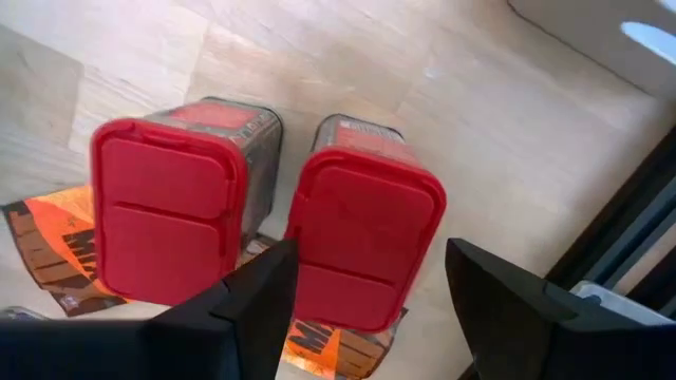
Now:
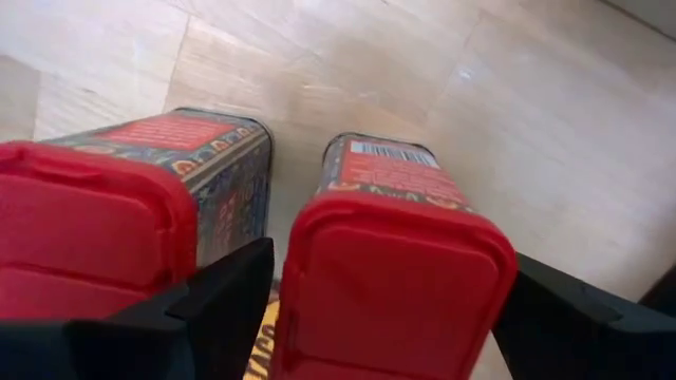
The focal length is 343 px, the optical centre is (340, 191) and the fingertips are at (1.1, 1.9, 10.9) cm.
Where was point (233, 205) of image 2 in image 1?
[258, 173]
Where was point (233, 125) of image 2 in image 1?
[256, 112]
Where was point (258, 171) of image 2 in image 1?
[272, 150]
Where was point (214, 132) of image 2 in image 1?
[246, 117]
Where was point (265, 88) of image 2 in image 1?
[271, 81]
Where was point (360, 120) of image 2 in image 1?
[346, 108]
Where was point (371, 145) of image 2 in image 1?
[355, 123]
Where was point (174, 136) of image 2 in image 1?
[221, 118]
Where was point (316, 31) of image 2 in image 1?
[313, 38]
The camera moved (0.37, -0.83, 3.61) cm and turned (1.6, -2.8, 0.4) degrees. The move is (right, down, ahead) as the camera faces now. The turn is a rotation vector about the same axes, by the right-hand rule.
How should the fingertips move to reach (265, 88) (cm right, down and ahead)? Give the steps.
Same point in image 1: (271, 81)
Lens distortion: small
With the camera's turn undone = (271, 81) rotated by (-1.6, 2.8, -0.4) degrees = (288, 93)
Parallax in x = 288 - 265 = 23 px
Pixels from centre = 288 - 340 = -52 px
Depth = (focal length · move right - pixels from centre · move ahead) / parallax = (343 · 0.37 - (-52) · 3.61) / 23 = (126.91 - (-187.72)) / 23 = 314.63 / 23 = 13.7 cm
Right of the camera = (x - centre x) · depth / focal length = (265 - 340) · 13.7 / 343 = -3.0 cm
Down from the camera = (y - centre y) · depth / focal length = (88 - 191) · 13.7 / 343 = -4.1 cm
Offset = (right, down, depth) - fingertips = (-3.0, -4.1, 13.7) - (1.1, 1.9, 10.9) = (-4.1, -6.0, 2.8) cm
Is that point where the fingertips would close? no
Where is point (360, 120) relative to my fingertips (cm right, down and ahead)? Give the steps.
Same point in image 1: (346, 108)
Lens distortion: small
With the camera's turn undone = (346, 108) rotated by (-1.6, 2.8, -0.4) degrees = (362, 118)
Parallax in x = 362 - 360 = 2 px, too small to triangulate
Depth ≈ 13.9 cm
Right of the camera = (x - centre x) · depth / focal length = (360 - 340) · 13.9 / 343 = 0.8 cm
Down from the camera = (y - centre y) · depth / focal length = (120 - 191) · 13.9 / 343 = -2.9 cm
Offset = (right, down, depth) - fingertips = (0.8, -2.9, 13.9) - (1.1, 1.9, 10.9) = (-0.3, -4.8, 3.0) cm
Is that point where the fingertips would close? no
